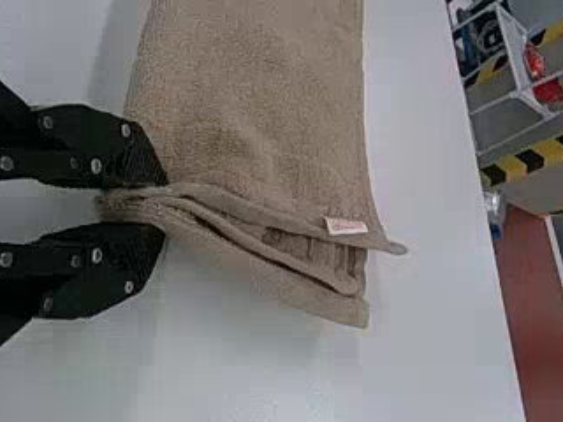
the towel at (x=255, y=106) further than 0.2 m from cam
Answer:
Yes.
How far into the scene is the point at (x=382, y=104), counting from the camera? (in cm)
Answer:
Around 35.5 cm.
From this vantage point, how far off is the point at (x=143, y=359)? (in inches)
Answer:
Around 7.0 in.
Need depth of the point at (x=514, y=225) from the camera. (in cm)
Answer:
Around 233.1 cm.
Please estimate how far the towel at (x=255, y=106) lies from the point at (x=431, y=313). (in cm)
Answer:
Around 20.8 cm.
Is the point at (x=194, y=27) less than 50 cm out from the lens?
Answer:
Yes.
